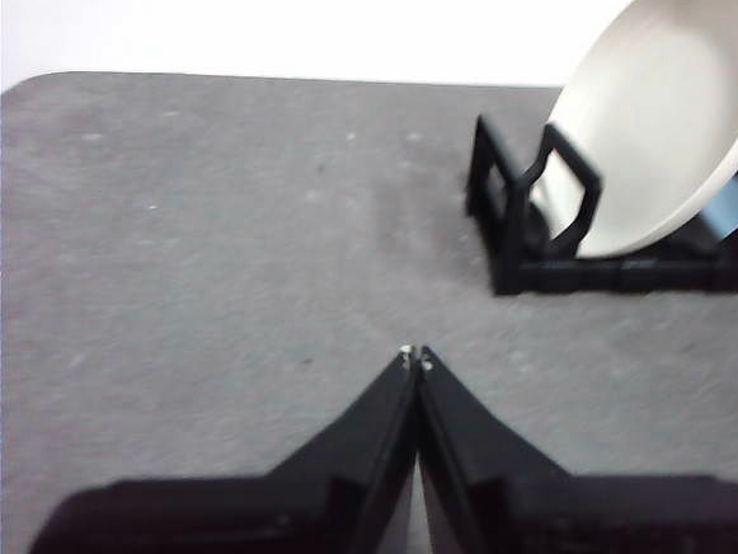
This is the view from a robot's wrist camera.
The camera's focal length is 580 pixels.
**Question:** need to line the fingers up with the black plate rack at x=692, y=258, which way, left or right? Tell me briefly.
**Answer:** To grasp the black plate rack at x=692, y=258, the jaws have to slide right.

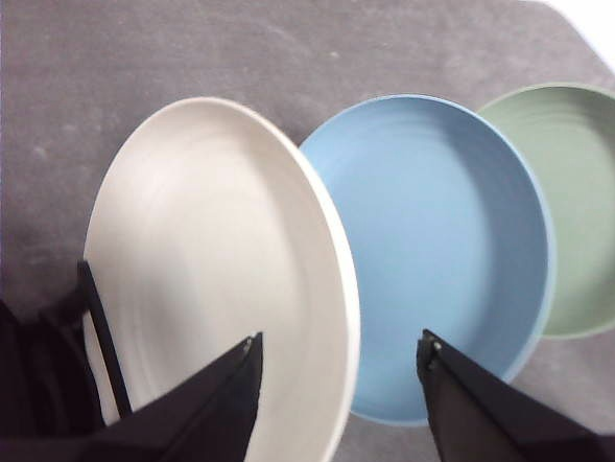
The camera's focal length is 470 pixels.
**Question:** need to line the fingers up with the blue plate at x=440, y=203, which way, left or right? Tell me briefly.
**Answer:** To grasp the blue plate at x=440, y=203, the jaws have to slide right.

